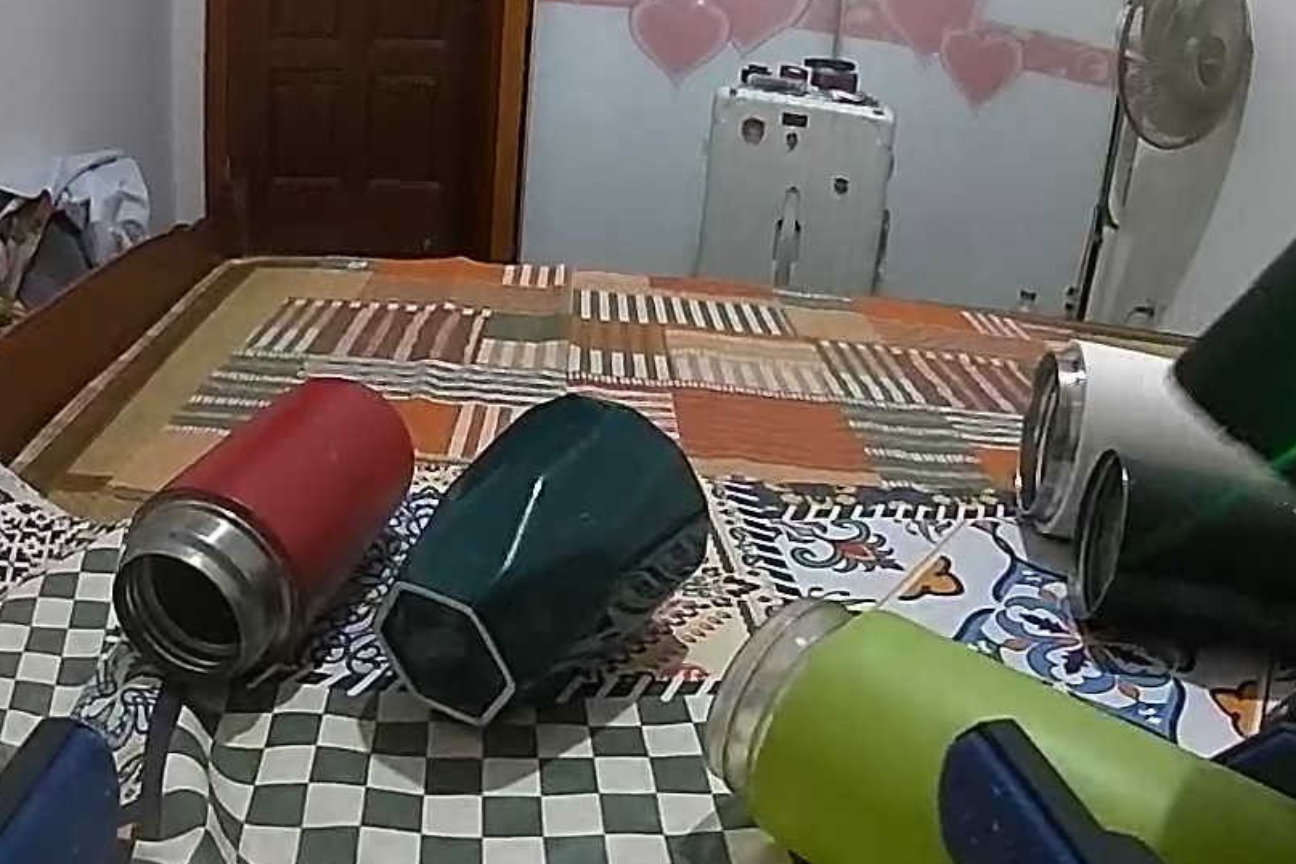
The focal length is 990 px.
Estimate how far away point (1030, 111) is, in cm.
206.9
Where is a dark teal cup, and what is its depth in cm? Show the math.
Pixel: (569, 530)
Edges: (420, 698), (660, 430)
Size in the image = √((660 - 420)² + (698 - 430)²) = 360 px
Real size ≈ 10.1 cm
Distance = focal length × real size / size in the image = 990 × 10.1 / 360 = 27.8 cm
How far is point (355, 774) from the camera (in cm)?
24.3
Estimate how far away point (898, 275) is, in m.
2.251
